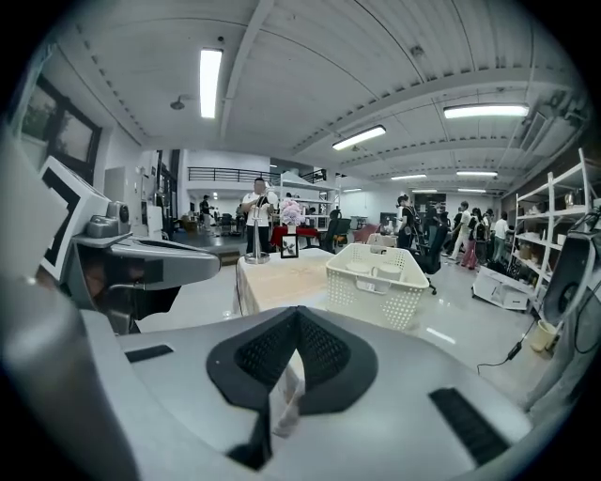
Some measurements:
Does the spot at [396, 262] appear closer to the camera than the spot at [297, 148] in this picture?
Yes.
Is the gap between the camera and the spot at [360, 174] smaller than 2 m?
No.
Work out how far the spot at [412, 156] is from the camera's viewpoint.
2.94 m.
